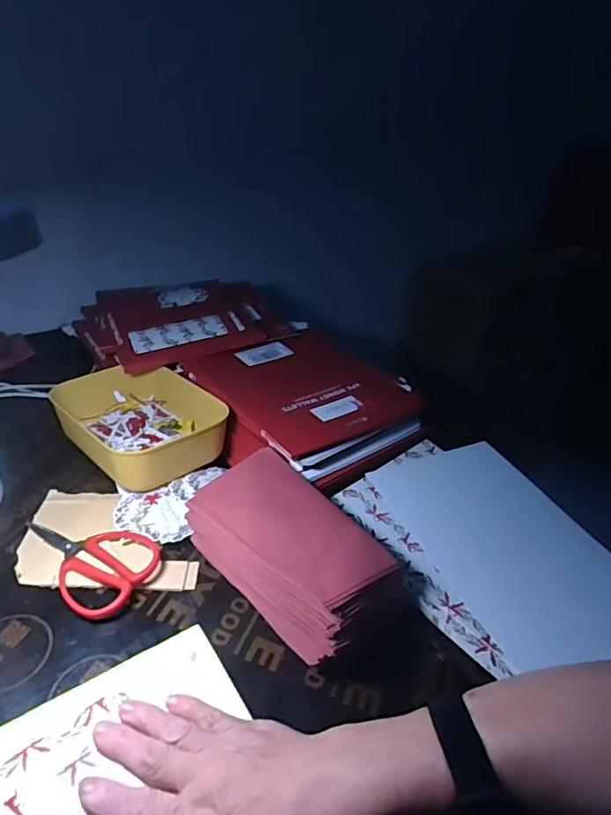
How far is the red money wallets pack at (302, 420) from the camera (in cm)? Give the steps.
Edge pixels: (197, 385), (409, 385)
Physical span: about 25.7 cm
Apparent span = 409 - 197 = 212 px
Focal length: about 520 px
Distance = focal length * physical span / apparent span = 520 * 25.7 / 212 = 63.0 cm
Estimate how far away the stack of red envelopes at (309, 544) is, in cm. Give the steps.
Edge pixels: (222, 474), (371, 631)
Physical span: about 19.1 cm
Apparent span = sqrt((371 - 222)^2 + (631 - 474)^2) = 216 px
Distance = focal length * physical span / apparent span = 520 * 19.1 / 216 = 46.0 cm
